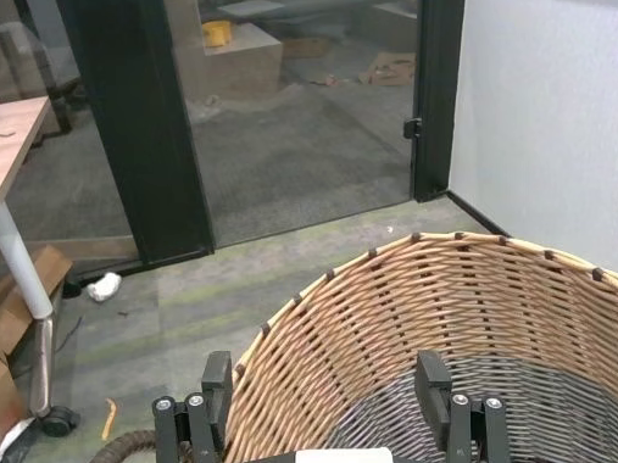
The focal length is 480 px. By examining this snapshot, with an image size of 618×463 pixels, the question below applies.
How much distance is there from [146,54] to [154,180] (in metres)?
0.429

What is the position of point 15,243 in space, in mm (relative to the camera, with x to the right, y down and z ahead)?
(-796, 32, 1264)

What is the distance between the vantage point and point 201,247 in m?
1.869

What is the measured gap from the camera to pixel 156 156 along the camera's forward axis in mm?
1621

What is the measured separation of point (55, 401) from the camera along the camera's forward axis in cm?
134.8

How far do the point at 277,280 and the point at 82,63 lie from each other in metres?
0.945

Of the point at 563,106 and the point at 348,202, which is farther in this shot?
the point at 348,202

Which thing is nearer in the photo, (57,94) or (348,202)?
(57,94)

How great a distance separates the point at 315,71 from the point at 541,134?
2.544 feet

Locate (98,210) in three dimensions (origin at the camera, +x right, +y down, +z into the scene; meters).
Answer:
(-0.748, -0.076, 1.671)

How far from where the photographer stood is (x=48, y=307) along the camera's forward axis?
140.8cm

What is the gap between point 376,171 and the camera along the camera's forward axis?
6.555 ft

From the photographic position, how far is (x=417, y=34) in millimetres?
1746

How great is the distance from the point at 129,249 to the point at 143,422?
72.3 centimetres

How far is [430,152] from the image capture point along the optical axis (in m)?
1.989

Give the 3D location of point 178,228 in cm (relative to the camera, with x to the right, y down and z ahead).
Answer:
(-49.2, -1.2, 179.1)

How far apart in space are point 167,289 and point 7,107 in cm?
77.3

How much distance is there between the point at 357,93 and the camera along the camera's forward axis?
179.1 centimetres

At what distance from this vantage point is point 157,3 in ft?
4.549

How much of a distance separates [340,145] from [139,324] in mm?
993
